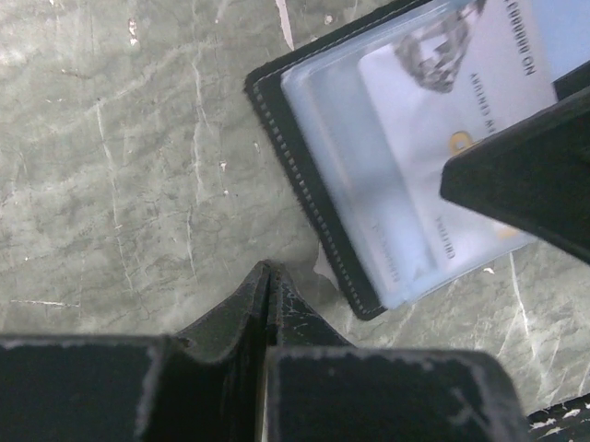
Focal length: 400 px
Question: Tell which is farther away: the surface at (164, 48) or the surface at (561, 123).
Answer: surface at (164, 48)

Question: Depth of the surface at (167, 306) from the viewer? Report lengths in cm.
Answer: 14.7

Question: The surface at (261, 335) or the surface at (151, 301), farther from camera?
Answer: surface at (151, 301)

